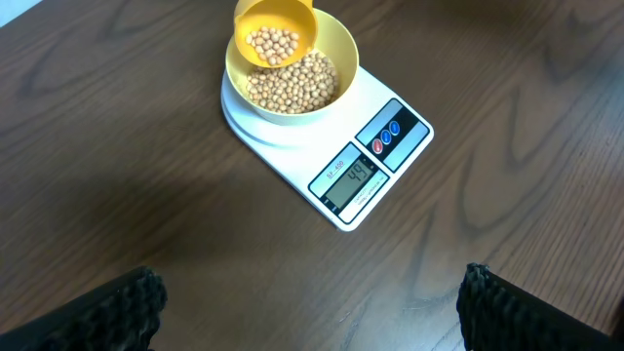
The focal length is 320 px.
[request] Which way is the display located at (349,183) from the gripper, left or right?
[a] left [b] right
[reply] b
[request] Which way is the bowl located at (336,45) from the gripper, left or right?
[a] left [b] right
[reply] b
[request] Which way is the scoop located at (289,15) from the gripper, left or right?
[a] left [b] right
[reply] a
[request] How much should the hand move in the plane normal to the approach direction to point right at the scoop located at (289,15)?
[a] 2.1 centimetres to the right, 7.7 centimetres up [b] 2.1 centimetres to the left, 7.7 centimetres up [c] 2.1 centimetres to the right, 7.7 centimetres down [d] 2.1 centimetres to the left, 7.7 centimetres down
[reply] b
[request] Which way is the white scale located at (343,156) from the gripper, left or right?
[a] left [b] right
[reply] b
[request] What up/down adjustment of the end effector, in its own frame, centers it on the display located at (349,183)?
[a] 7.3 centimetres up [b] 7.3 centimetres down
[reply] b
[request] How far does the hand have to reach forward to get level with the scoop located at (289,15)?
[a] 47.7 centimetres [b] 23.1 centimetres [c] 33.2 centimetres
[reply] b
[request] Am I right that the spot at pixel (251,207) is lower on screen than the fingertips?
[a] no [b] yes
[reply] a
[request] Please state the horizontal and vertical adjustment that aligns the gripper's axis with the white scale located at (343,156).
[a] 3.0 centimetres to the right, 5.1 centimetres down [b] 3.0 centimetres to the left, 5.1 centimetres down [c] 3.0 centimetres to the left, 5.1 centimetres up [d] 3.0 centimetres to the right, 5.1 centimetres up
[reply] a
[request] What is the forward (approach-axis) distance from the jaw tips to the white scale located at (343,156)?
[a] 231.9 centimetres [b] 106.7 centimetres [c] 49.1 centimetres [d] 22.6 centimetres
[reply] d
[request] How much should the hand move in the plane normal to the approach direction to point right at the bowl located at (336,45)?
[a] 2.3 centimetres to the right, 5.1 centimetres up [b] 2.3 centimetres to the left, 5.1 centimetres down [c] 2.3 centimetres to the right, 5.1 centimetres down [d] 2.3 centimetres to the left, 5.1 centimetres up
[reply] a
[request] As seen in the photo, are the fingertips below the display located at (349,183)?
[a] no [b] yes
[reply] b
